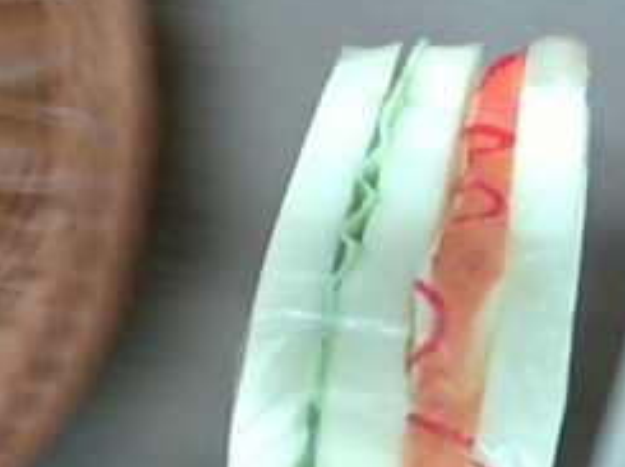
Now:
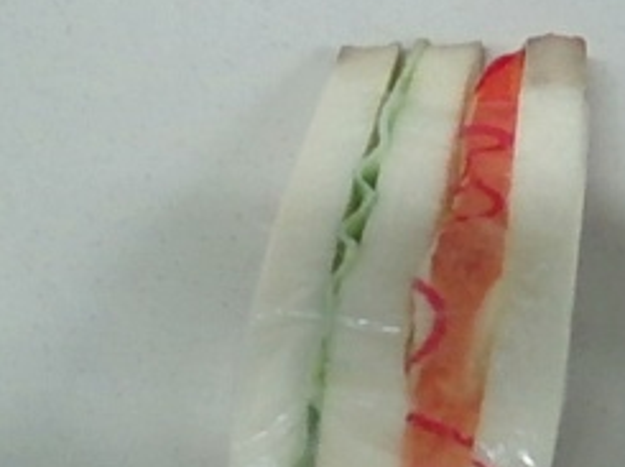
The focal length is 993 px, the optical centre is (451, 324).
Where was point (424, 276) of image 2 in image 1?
moved
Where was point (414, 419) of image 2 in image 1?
moved
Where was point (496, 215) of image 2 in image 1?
moved
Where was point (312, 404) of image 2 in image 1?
moved
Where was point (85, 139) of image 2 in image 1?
out of view
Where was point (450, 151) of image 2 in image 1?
moved
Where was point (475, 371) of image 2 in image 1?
moved
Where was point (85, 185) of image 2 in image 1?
out of view
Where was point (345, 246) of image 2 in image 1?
moved
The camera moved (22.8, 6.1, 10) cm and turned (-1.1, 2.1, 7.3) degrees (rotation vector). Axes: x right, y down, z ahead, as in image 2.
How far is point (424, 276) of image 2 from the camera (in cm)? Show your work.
In image 1: it moved, so can't triangulate
Depth ≈ 14.5 cm
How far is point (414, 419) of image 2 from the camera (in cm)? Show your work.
In image 1: it moved, so can't triangulate
Depth ≈ 13.4 cm
